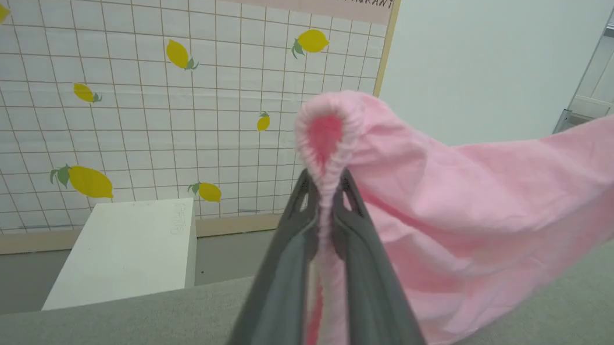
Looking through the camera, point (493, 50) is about 38.1in away.
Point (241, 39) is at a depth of 22.7in.
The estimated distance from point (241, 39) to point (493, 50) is 36.1in.
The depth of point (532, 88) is 44.2in.
